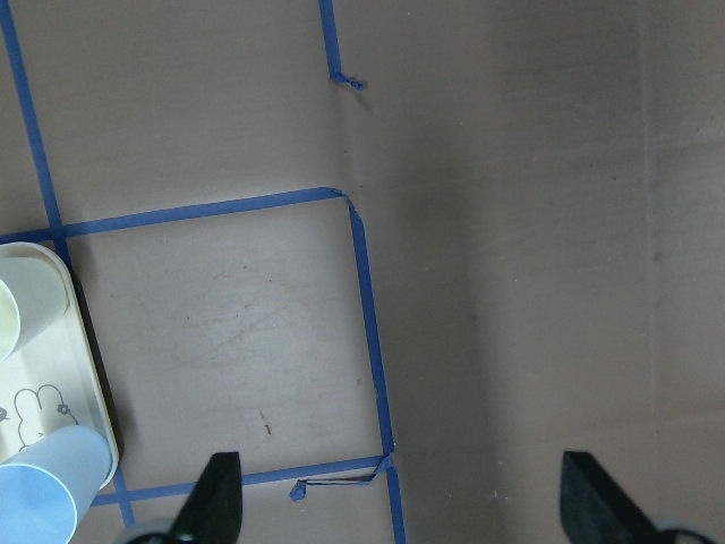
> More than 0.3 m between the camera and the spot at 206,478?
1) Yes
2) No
2
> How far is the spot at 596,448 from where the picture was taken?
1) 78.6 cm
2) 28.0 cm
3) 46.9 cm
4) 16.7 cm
3
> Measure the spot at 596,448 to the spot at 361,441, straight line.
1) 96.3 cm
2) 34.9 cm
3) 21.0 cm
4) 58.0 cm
3
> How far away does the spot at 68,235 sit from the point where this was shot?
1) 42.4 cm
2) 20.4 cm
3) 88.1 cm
1
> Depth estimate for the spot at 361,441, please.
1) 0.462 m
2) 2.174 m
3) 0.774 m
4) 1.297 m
1
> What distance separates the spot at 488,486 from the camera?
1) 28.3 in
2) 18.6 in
2
